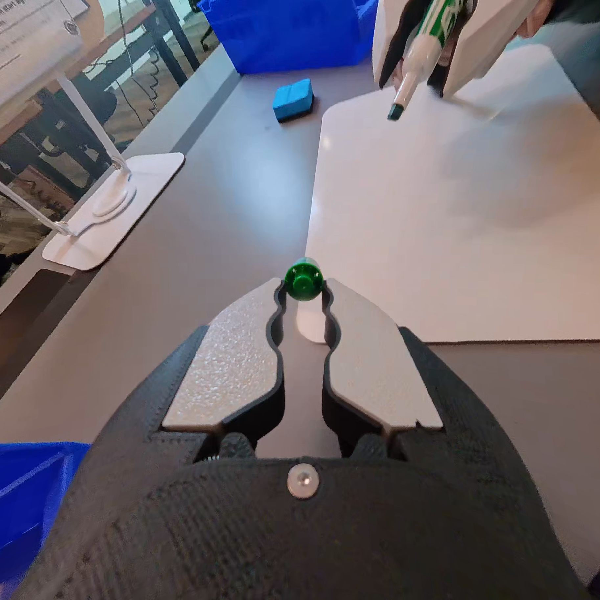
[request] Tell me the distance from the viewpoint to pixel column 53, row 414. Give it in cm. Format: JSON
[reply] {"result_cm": 24.6}
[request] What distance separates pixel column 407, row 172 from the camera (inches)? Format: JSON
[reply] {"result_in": 9.6}
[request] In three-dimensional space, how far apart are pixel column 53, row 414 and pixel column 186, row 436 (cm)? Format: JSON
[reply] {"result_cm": 28.2}
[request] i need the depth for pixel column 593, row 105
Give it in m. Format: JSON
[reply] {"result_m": 0.210}
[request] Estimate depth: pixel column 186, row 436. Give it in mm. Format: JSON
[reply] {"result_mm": 62}
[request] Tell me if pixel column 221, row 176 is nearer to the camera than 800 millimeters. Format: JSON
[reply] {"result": true}
